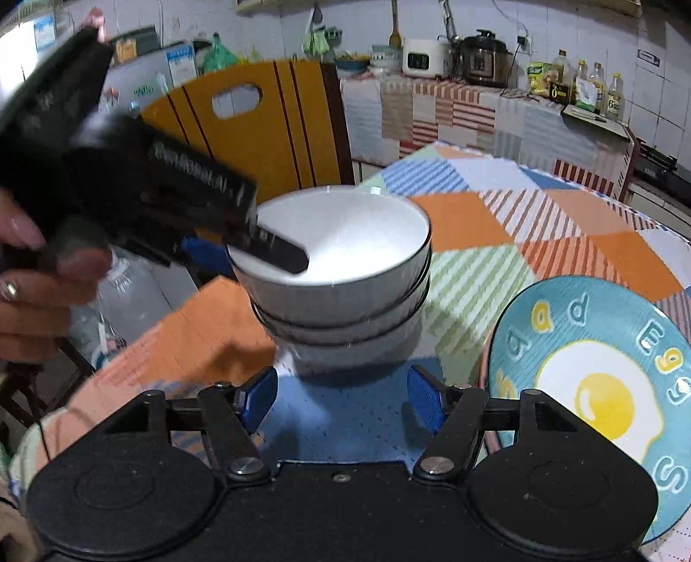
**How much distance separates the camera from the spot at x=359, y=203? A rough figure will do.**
212 millimetres.

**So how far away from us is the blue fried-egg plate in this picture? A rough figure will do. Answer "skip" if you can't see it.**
165 millimetres.

